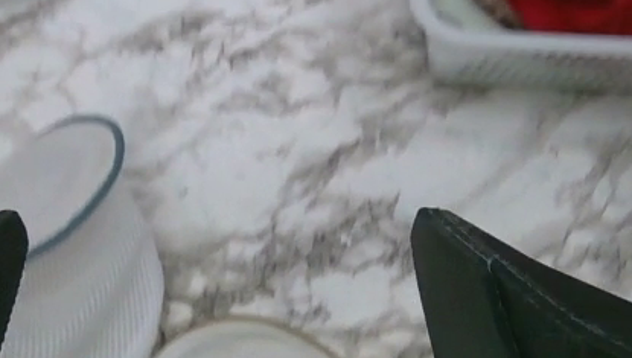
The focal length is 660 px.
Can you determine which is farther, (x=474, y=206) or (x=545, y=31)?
(x=474, y=206)

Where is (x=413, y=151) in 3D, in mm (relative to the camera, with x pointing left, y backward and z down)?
(-75, -531, -22)

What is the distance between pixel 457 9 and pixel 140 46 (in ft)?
0.87

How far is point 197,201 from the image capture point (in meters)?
0.50

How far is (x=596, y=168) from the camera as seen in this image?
538mm

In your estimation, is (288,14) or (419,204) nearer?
(419,204)

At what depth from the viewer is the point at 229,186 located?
19.84 inches

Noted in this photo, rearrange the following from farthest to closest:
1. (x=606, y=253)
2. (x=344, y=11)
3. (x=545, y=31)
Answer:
(x=344, y=11), (x=606, y=253), (x=545, y=31)

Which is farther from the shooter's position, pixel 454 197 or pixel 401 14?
pixel 401 14

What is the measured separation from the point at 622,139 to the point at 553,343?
0.51 meters

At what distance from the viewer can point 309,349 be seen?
45.5 cm

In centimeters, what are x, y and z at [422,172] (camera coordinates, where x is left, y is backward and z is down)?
(-8.1, -52.3, -0.5)

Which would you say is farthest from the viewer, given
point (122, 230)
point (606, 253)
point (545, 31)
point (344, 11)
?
point (344, 11)

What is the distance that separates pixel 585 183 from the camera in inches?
20.88

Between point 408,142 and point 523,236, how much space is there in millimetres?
110

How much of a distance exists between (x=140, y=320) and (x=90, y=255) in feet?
0.17

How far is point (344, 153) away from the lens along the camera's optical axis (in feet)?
1.72

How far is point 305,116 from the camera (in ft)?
1.76

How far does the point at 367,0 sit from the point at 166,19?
0.18 meters

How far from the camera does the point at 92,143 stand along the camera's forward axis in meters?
0.44

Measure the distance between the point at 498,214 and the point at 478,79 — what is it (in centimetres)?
11.0

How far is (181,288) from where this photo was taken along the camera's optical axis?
467 mm

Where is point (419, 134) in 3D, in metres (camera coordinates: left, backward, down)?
(-0.081, -0.538, -0.036)
